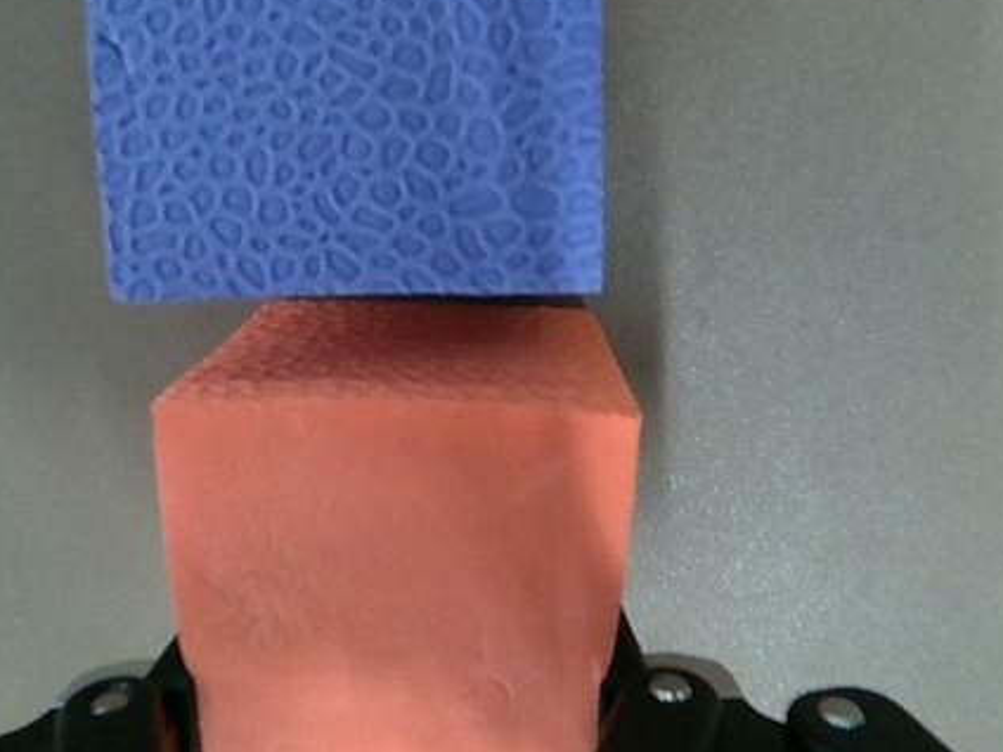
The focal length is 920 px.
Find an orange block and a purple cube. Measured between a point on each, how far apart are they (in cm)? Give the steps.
Orange block: pixel (398, 578), depth ≈ 10.9 cm
Purple cube: pixel (348, 57), depth ≈ 10.0 cm
Difference in the image plane ≈ 6.0 cm
Depth difference = 10.9 − 10.0 = 0.9 cm
Distance = √(difference in the image plane² + depth difference²) = √(6.0² + 0.9²) = 6.1 cm
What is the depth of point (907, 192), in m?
0.161
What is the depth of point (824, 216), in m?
0.162
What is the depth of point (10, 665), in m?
0.185
